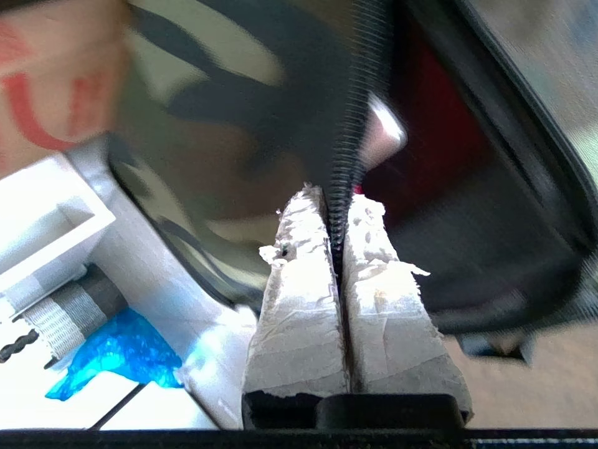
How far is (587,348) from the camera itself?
33.9 cm

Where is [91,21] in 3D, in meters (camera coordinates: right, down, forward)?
(-0.247, -0.241, 0.473)

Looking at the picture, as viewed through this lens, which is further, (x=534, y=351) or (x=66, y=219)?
(x=66, y=219)

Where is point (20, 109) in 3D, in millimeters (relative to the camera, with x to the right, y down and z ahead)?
(-332, -137, 472)

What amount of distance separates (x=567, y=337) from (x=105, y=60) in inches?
23.16

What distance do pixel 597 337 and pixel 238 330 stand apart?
2.563ft

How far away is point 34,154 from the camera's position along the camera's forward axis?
2.048 ft

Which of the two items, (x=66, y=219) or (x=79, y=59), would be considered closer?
(x=79, y=59)

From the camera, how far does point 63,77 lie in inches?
18.67

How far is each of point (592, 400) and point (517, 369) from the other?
0.064 metres

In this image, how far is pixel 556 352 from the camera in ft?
1.190

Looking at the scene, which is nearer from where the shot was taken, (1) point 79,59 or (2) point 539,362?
(2) point 539,362

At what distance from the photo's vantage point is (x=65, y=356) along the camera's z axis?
1.765 metres

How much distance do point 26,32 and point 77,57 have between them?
0.052 meters

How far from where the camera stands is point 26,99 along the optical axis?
18.16 inches

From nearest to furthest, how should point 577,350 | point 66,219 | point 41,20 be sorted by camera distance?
point 577,350 → point 41,20 → point 66,219

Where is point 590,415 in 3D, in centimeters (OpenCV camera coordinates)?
(27.5, 18.0, 37.6)

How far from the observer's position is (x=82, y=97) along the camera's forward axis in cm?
55.4

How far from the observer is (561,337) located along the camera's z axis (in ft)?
1.153

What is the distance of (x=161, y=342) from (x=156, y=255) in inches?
33.89

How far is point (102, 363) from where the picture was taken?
176.5 cm

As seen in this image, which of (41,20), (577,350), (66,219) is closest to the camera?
(577,350)

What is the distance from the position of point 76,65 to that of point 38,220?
56.0 centimetres
